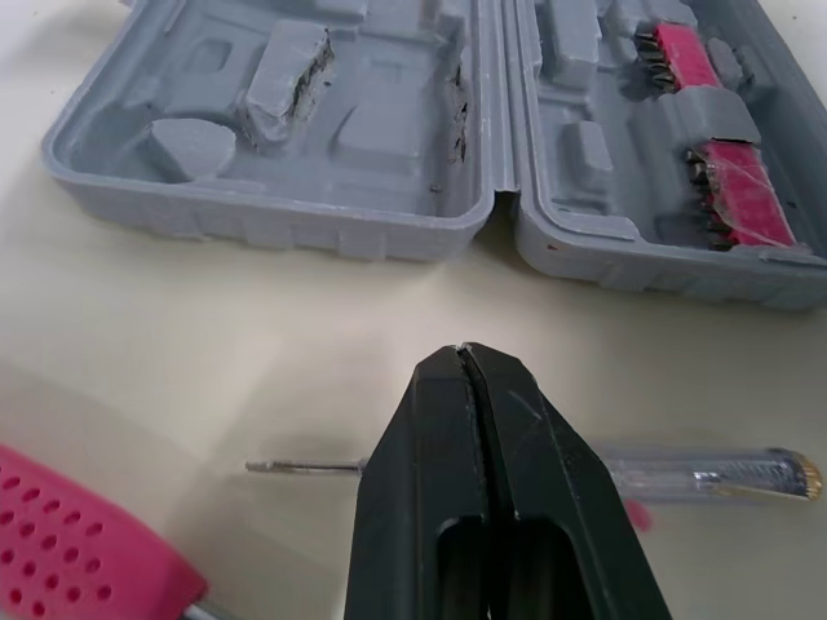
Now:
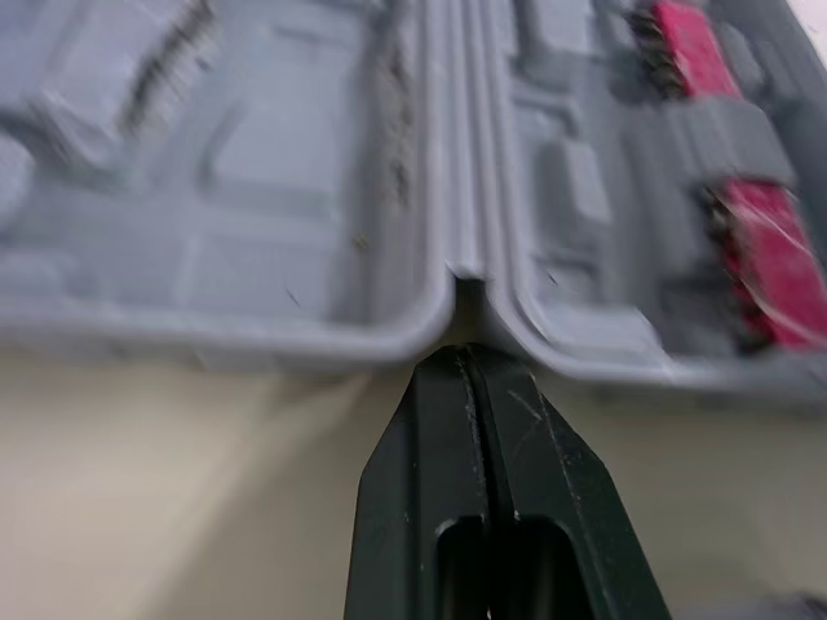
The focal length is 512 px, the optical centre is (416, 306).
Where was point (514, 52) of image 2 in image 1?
[540, 62]
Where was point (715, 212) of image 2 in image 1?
[697, 166]
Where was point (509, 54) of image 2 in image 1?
[539, 66]
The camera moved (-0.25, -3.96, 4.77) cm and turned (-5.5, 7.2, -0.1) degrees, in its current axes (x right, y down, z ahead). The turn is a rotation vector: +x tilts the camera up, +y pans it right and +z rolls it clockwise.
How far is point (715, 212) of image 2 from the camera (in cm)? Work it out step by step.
In image 1: (697, 166)
Lens distortion: small
Without the rotation = (697, 166) rotated by (5.5, -7.2, 0.1) degrees = (626, 122)
Parallax in y = 122 − 212 = -90 px
Pixels from centre = 122 − 306 = -184 px
Depth = (focal length × move down − pixels from centre × move ahead) / parallax = (512 × (-3.96) − (-184) × 4.77) / (-90) = (-2027.52 − (-877.68)) / (-90) = -1149.84 / (-90) = 12.8 cm
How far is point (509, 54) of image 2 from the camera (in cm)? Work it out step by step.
In image 1: (539, 66)
Lens distortion: small
Without the rotation = (539, 66) rotated by (5.5, -7.2, 0.1) degrees = (478, 10)
Parallax in y = 10 − 54 = -44 px
Pixels from centre = 10 − 306 = -296 px
Depth = (focal length × move down − pixels from centre × move ahead) / parallax = (512 × (-3.96) − (-296) × 4.77) / (-44) = (-2027.52 − (-1411.92)) / (-44) = -615.6 / (-44) = 14.0 cm
